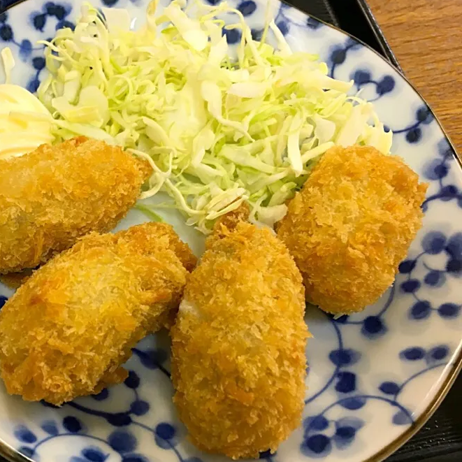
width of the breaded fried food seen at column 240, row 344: 4 centimeters
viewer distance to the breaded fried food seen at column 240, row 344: 27 centimeters
